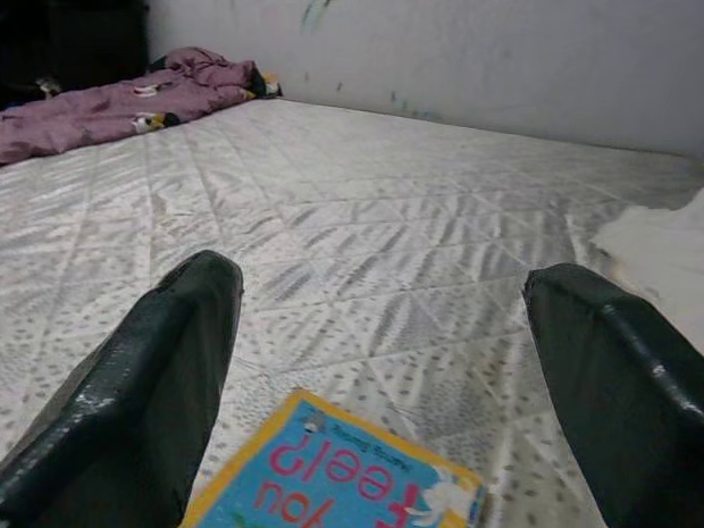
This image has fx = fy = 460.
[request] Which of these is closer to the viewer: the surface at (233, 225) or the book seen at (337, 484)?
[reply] book seen at (337, 484)
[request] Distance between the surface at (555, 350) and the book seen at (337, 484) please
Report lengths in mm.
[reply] 277
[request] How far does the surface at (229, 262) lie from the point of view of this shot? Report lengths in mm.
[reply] 94
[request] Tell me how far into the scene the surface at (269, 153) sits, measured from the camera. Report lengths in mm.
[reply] 1016
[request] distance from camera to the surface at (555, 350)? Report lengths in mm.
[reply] 92
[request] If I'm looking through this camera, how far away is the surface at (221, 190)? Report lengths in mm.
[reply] 812
